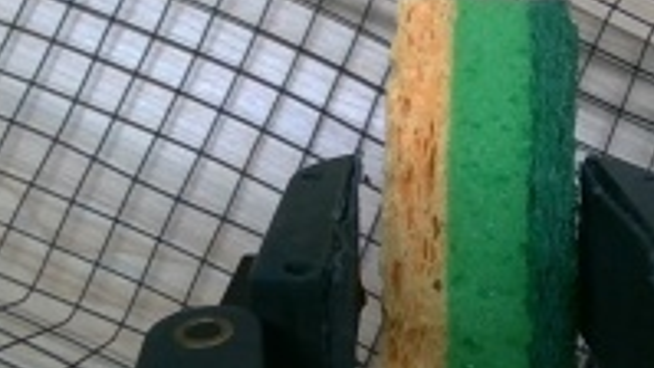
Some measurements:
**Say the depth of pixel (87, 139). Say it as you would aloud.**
two hundred six millimetres

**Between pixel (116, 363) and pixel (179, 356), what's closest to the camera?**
pixel (179, 356)

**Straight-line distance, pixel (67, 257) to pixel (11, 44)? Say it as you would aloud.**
sixty-three millimetres

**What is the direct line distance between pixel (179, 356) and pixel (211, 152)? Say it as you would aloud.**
one hundred thirty-eight millimetres

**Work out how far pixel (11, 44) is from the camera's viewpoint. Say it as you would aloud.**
two hundred twelve millimetres

